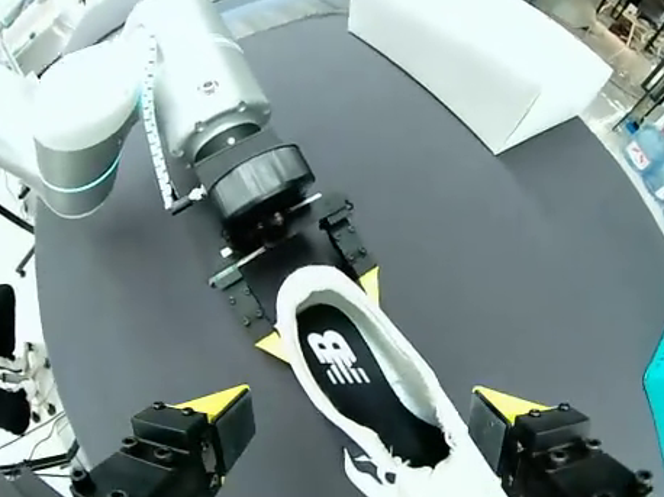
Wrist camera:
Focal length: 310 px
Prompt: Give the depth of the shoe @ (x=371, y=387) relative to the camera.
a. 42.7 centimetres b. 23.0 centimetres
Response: b

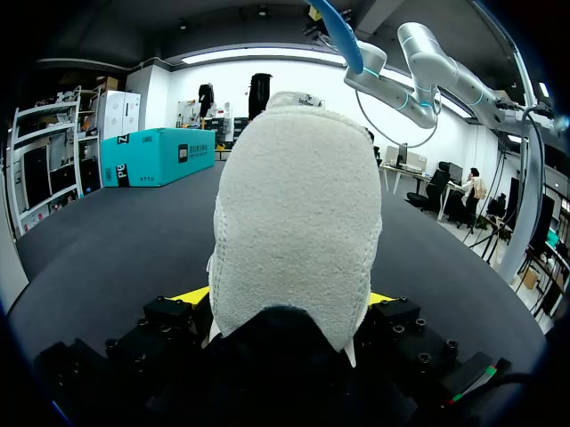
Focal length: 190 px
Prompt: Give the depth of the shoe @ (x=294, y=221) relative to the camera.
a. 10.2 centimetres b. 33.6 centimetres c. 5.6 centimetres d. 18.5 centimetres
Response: c

